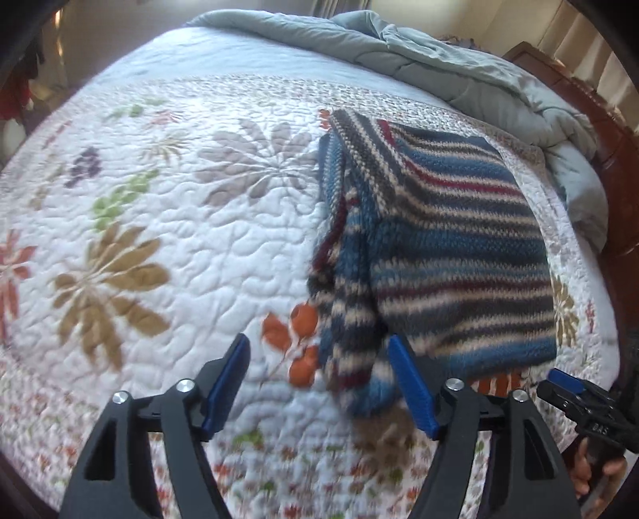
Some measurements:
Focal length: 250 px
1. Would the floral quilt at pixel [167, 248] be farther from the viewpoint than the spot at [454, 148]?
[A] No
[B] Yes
A
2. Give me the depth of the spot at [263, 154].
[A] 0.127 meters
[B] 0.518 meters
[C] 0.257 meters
C
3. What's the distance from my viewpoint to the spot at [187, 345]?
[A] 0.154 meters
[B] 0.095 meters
A
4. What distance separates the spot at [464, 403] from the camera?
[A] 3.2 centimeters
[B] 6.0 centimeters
B
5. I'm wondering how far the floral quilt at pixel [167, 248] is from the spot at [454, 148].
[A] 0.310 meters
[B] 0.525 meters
A
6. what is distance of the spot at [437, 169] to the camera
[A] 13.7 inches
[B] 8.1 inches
B
